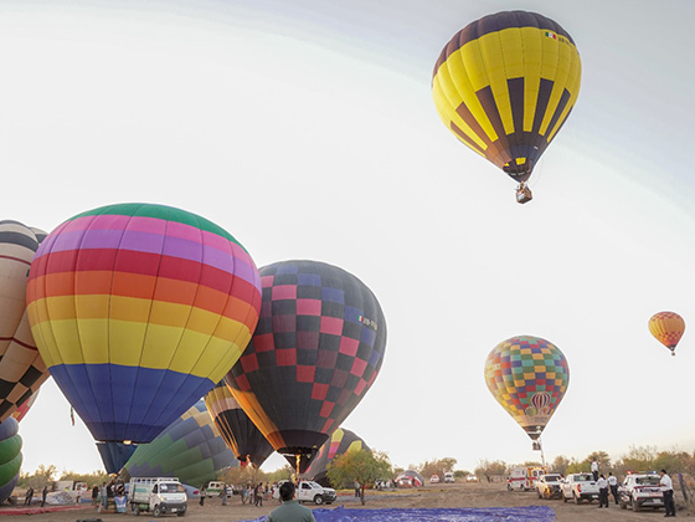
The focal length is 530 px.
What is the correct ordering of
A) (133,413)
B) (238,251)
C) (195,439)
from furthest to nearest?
(195,439) → (238,251) → (133,413)

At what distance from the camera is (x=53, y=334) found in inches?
556

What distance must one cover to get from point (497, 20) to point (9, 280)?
1801cm

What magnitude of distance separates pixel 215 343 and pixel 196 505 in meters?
12.9

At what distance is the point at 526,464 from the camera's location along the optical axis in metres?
68.5

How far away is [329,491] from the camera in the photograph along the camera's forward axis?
23129 millimetres

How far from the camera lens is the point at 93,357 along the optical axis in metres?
13.8

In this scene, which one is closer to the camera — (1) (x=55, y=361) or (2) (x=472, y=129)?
(1) (x=55, y=361)

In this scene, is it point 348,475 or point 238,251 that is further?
point 348,475

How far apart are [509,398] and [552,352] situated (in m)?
4.23

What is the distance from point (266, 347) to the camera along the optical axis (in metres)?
19.5

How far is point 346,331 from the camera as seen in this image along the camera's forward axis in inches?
797

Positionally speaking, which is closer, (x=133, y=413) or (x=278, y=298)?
(x=133, y=413)

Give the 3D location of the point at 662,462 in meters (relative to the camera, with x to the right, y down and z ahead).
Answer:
(23.54, 15.09, 39.33)

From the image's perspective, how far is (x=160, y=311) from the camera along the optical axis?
14.1 m

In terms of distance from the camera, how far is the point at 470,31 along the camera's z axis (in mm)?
18923

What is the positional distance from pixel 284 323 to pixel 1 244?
366 inches

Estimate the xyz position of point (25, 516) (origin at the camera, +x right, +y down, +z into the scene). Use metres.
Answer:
(-9.71, 7.70, 16.00)

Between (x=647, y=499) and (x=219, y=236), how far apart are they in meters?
14.2

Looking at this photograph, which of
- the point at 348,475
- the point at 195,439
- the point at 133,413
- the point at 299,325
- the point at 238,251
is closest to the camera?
the point at 133,413

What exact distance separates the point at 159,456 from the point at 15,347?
47.4 feet

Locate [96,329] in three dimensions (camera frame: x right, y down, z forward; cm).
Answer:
(-652, 179, 1377)

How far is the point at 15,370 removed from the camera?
16002 millimetres
